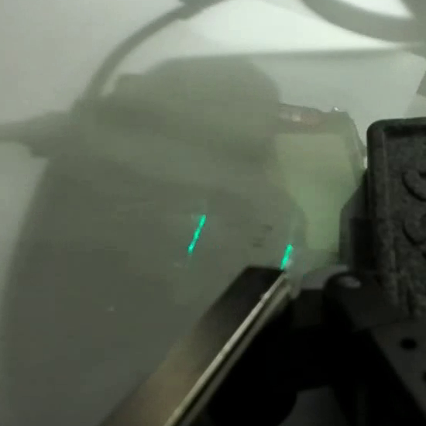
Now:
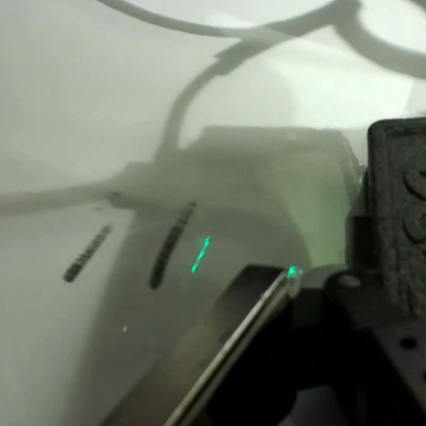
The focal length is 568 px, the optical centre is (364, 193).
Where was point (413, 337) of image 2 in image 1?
on the gripper
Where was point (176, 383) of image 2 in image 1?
on the gripper
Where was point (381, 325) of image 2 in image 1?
on the gripper
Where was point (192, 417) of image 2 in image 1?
on the gripper
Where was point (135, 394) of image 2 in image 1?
on the gripper
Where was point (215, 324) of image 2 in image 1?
on the gripper
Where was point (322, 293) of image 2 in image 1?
on the gripper
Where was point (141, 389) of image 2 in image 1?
on the gripper
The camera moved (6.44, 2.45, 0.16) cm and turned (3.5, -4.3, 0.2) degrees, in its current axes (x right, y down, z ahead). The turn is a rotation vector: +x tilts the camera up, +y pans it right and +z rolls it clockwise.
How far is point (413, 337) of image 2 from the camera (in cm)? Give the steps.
Same point in image 1: it moves with the camera, so can't triangulate
Estimated depth ≈ 9.7 cm
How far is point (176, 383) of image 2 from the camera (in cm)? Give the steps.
Same point in image 1: it moves with the camera, so can't triangulate
Estimated depth ≈ 9.1 cm
